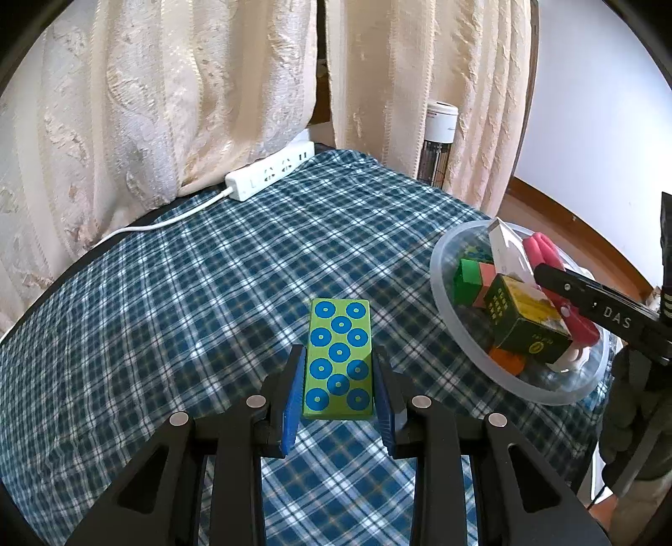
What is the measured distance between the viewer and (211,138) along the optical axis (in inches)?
14.29

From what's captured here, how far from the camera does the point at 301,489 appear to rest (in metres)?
0.13

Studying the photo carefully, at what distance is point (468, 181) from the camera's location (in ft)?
3.46

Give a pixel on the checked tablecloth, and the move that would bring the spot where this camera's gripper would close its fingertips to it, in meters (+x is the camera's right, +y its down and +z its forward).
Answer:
(210, 294), offset (-0.131, -0.025, 0.115)

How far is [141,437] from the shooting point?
0.14m

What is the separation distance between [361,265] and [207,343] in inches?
6.62

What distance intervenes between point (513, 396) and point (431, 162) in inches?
23.48

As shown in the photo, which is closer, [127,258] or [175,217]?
[127,258]

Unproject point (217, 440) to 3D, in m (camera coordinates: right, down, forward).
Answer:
(-0.037, 0.047, 0.063)

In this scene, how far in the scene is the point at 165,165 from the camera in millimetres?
294

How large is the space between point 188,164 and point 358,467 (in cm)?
46.7

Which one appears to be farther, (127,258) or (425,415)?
(127,258)

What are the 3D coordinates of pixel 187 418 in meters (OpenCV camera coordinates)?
(-0.048, 0.043, 0.064)

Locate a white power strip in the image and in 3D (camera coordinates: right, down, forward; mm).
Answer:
(269,172), at (-111, -183, 386)

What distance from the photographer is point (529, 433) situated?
5.49 inches

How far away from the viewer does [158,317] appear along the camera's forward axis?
0.23 m

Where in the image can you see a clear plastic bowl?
[445,303]

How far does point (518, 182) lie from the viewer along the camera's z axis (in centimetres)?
192.2

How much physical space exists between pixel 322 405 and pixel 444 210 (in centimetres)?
33.0

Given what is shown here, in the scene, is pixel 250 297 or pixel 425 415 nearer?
pixel 425 415
